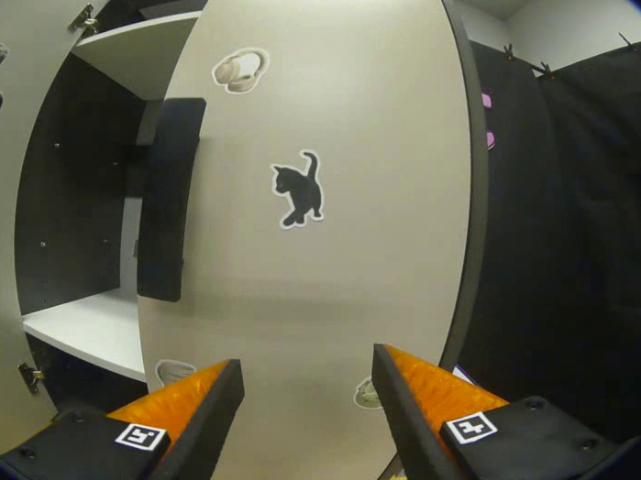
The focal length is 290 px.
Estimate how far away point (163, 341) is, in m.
0.211
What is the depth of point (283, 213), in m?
0.210
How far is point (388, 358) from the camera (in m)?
0.127
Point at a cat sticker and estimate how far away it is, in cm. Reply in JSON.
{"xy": [294, 182], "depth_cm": 21.0}
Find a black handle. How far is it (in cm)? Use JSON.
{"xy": [181, 116], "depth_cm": 16.7}
